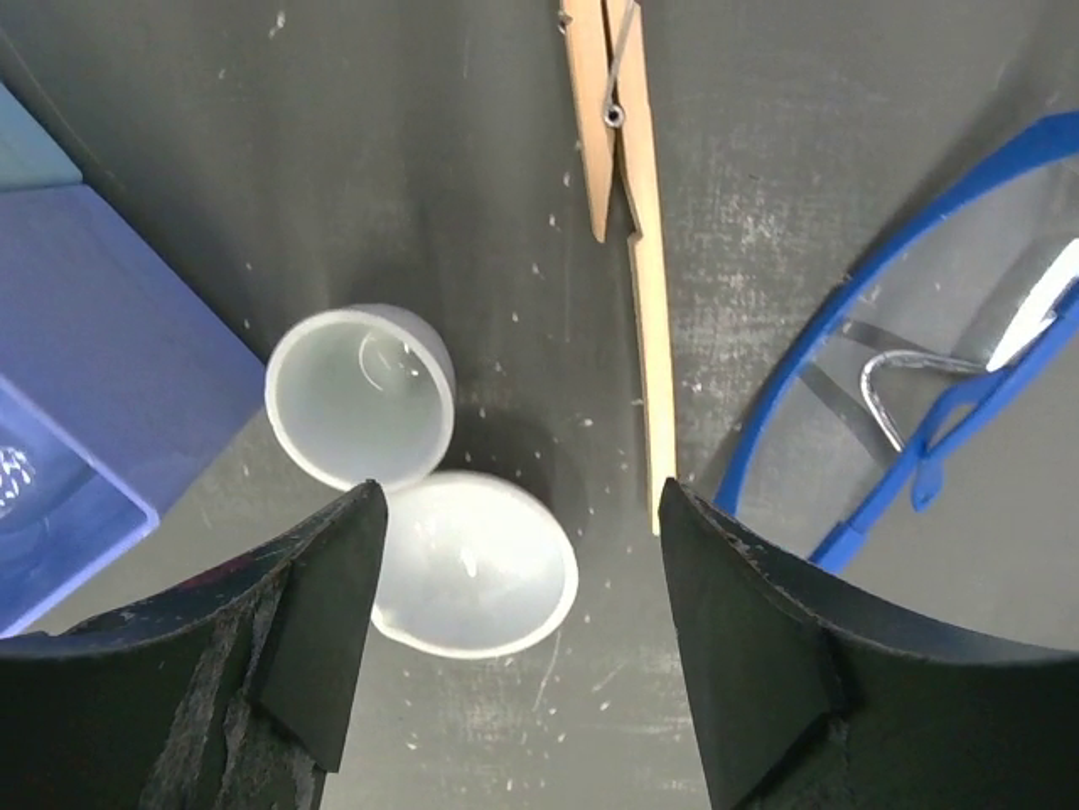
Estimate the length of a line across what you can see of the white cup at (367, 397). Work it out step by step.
Actual size ≈ 4.5 cm
Edge pixels: (265, 397), (456, 397)
Size in pixels = 456 - 265 = 191 px
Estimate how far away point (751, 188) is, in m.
0.169
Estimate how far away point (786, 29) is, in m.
0.155
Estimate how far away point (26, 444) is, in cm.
14.6
